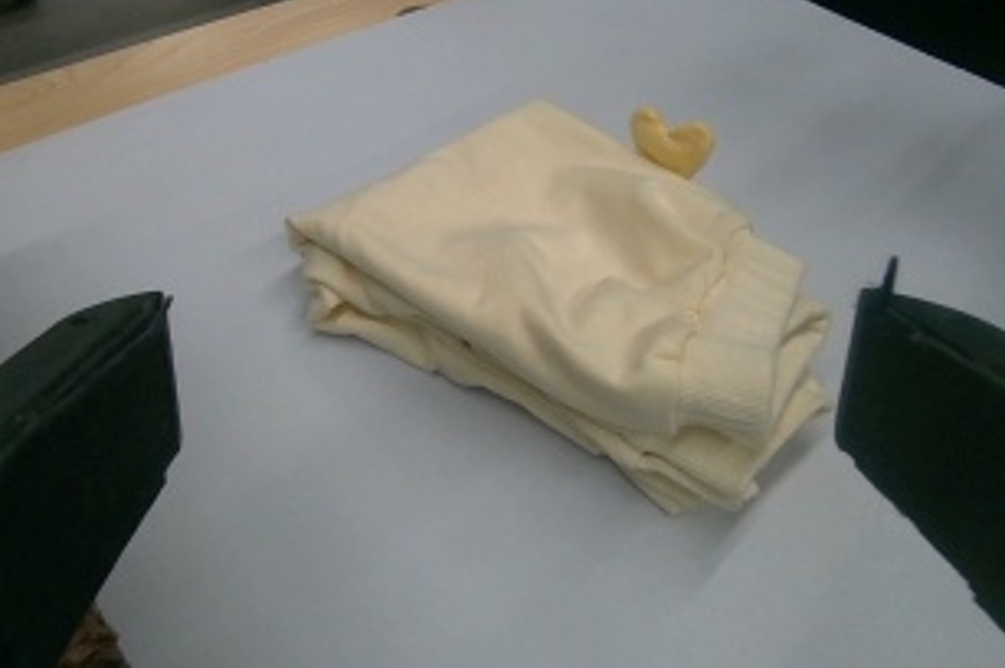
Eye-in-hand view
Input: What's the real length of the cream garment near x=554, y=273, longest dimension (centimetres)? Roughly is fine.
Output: 20 centimetres
